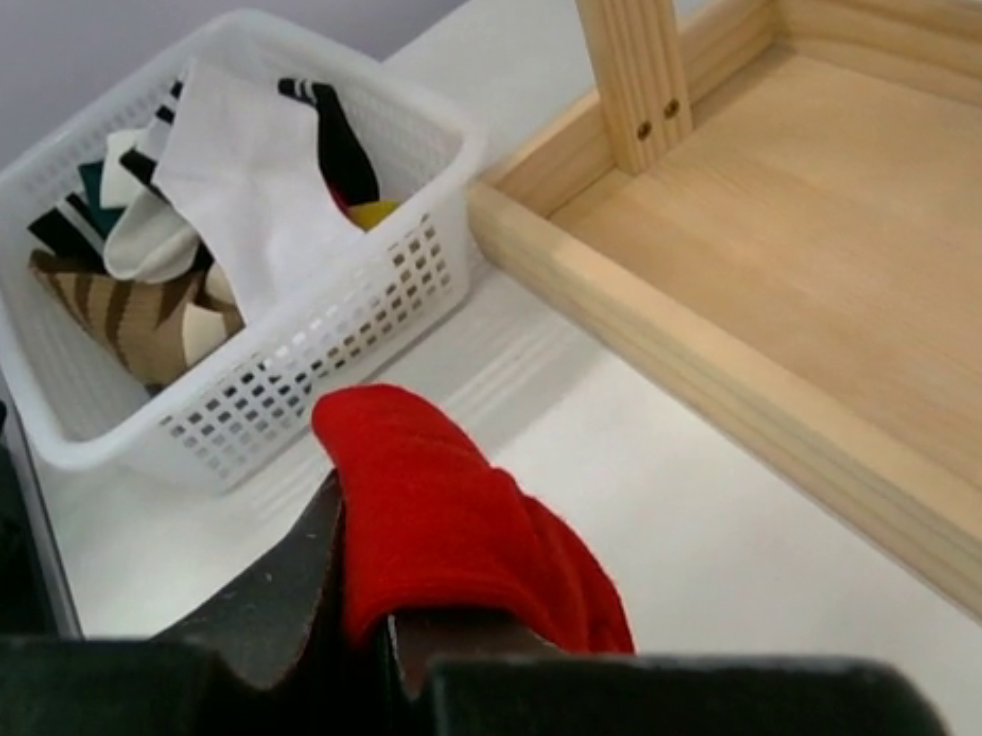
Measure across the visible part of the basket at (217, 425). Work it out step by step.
Actual size ~ 26.3 cm
Opposite edges: (18, 408), (421, 90)
Size in the image = sqrt((421 - 18)**2 + (408 - 90)**2) = 513 px
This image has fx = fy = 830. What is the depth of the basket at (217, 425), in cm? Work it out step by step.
Distance = focal length * actual size / size in the image = 830 * 26.3 / 513 = 42.6 cm
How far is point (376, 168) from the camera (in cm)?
51.4
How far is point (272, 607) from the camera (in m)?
0.086
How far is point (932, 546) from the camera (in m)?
0.274
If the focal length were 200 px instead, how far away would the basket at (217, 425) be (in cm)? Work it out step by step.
Distance = focal length * actual size / size in the image = 200 * 26.3 / 513 = 10.3 cm
